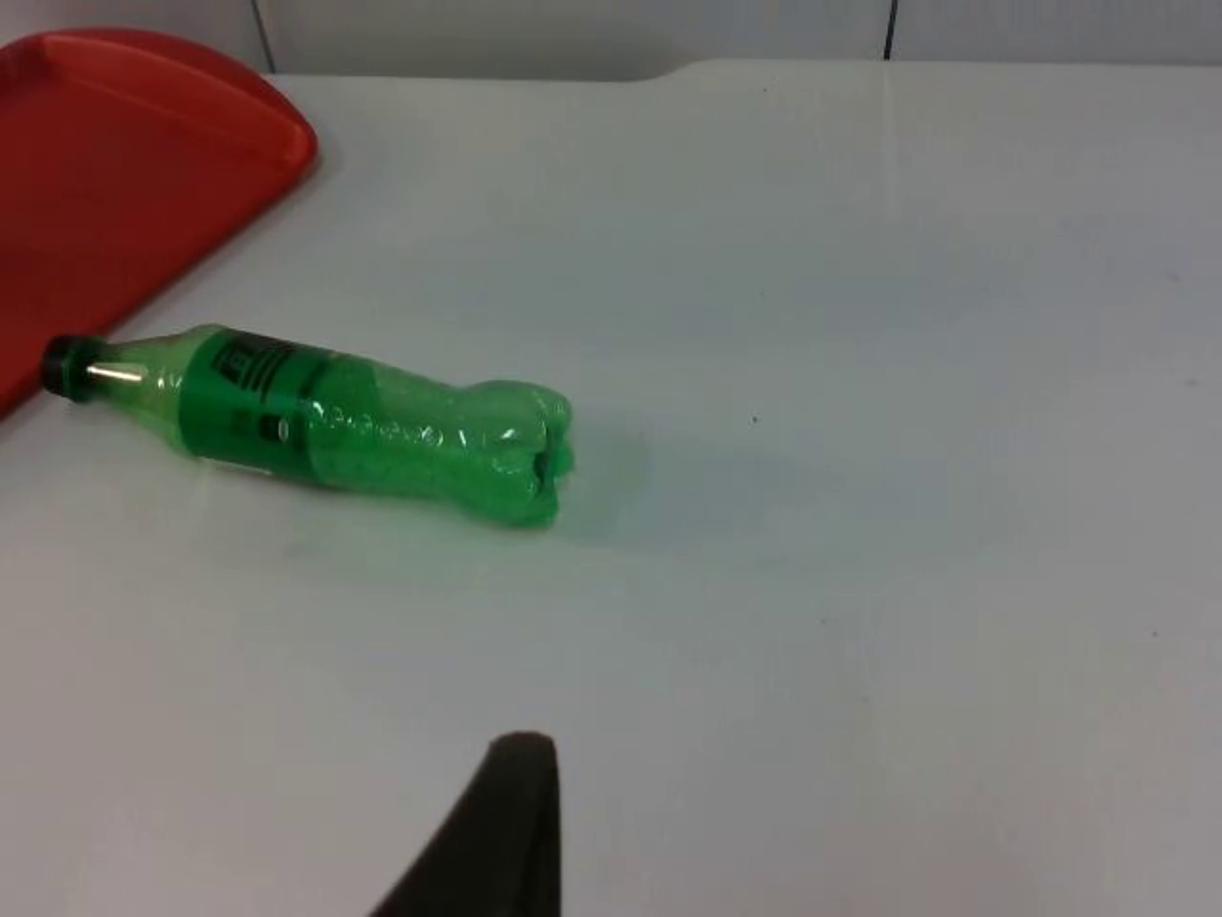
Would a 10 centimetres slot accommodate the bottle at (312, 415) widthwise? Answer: yes
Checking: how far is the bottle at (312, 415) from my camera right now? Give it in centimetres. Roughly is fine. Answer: The bottle at (312, 415) sits about 47 centimetres away.
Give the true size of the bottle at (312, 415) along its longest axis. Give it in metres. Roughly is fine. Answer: Around 0.24 metres, longest side.
